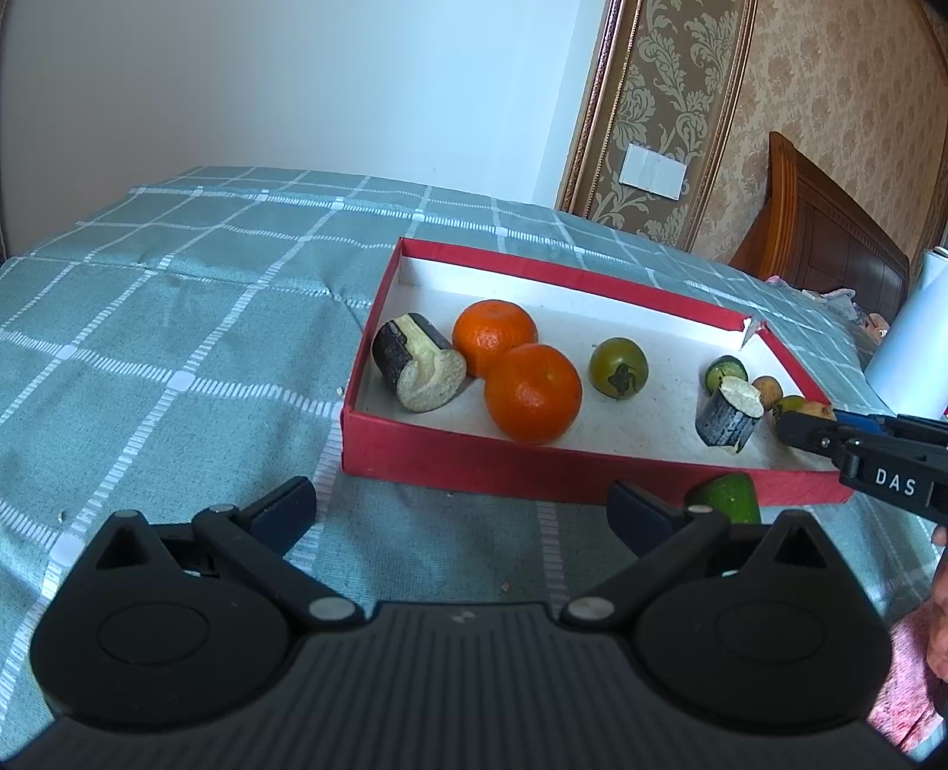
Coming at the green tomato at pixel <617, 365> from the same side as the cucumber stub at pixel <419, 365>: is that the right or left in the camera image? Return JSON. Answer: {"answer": "left"}
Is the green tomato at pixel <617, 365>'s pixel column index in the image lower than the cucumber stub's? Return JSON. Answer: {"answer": "no"}
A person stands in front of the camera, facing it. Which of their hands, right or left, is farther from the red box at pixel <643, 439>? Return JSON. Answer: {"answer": "right"}
